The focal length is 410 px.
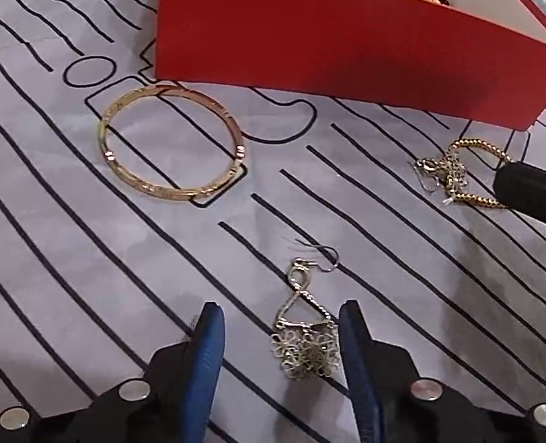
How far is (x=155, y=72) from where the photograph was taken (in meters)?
0.18

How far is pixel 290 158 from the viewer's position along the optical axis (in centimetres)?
17.4

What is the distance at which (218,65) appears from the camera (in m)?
0.18

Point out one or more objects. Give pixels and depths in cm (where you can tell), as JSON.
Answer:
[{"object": "gold bangle", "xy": [172, 148]}, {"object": "silver drop earring", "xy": [306, 326], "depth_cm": 13.8}]

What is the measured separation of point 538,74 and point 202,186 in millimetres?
190

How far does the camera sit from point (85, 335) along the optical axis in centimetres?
11.9

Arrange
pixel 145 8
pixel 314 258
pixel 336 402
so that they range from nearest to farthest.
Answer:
1. pixel 336 402
2. pixel 314 258
3. pixel 145 8

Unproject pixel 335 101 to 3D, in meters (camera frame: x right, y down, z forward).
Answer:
(0.031, -0.060, 0.198)

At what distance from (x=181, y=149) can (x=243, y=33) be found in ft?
0.18

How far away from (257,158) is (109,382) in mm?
104

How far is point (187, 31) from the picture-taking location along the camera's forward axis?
15.8 centimetres

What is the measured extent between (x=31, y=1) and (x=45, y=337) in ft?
0.67

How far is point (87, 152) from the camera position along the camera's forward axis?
152 mm

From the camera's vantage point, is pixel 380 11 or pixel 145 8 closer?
pixel 380 11

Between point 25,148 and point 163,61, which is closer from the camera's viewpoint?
point 25,148

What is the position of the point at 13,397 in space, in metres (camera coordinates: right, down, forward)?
(-0.080, 0.056, 0.102)

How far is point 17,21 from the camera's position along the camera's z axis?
0.18 meters

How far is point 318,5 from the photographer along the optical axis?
0.497 feet
